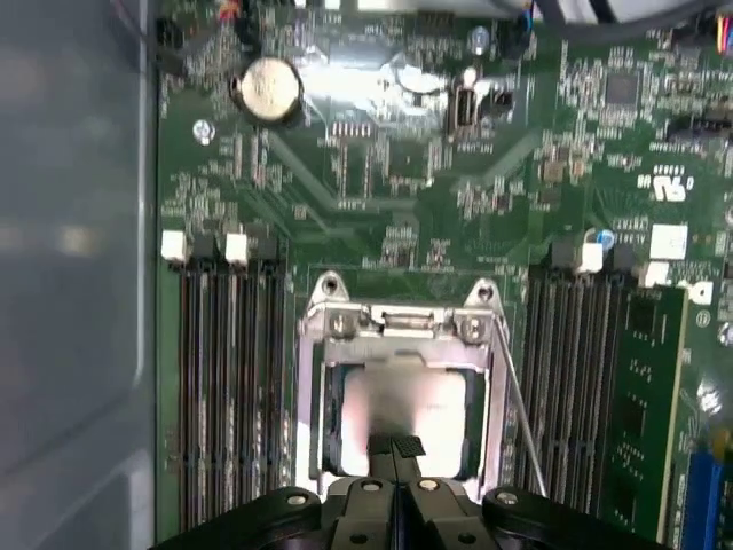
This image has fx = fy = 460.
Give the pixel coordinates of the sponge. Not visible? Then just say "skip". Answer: skip
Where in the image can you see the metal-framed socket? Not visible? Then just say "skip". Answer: [394, 323]
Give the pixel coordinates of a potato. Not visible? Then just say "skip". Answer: skip
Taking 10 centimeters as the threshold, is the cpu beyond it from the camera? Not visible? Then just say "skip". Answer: Yes.
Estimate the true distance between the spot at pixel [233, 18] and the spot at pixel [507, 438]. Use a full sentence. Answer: The distance separating the spot at pixel [233, 18] and the spot at pixel [507, 438] is roughly 17.3 centimeters.
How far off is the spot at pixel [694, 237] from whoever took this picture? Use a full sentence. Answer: The depth at the spot at pixel [694, 237] is 16.6 centimeters.
